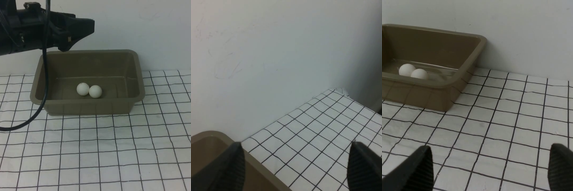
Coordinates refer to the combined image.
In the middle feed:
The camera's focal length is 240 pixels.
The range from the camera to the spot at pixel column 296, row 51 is 59 centimetres.
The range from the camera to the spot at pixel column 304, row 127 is 71 centimetres.
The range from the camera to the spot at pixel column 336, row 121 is 78 centimetres.
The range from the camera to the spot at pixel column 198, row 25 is 34 centimetres.
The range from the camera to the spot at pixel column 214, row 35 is 37 centimetres.
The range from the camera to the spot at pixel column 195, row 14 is 33 centimetres.
